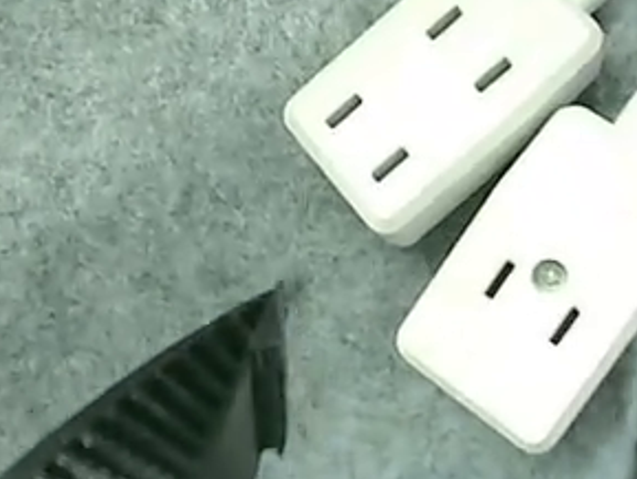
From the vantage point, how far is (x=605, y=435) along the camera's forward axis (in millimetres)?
170

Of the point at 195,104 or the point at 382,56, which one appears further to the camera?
the point at 195,104

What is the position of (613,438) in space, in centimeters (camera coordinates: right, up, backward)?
(4.9, -3.3, -16.9)

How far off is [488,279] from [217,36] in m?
0.076

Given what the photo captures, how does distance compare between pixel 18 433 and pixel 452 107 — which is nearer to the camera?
pixel 452 107

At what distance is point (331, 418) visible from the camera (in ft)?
0.609

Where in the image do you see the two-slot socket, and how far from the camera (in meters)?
[556, 277], 0.157 meters

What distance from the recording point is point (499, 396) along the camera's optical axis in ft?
0.512

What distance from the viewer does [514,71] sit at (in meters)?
0.157

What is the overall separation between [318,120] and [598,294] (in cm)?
5.2

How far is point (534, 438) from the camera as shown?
0.154 metres

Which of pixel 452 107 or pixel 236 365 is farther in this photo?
pixel 452 107

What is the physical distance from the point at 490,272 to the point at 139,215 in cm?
7.7

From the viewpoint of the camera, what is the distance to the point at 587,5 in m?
0.165

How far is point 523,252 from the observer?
15.5cm

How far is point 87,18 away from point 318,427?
3.79 inches

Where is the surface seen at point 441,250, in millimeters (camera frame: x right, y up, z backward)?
(22, -2, -179)

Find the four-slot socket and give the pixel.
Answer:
(446,84)

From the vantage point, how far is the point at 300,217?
0.621 ft
